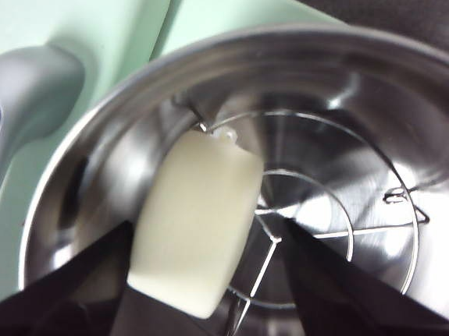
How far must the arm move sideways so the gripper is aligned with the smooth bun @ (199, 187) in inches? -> Best guess: 0.1 in to the left.
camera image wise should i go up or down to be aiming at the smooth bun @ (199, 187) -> In the picture, up.
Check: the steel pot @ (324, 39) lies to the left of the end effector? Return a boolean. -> False
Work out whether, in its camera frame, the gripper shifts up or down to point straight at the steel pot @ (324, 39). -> It's up.
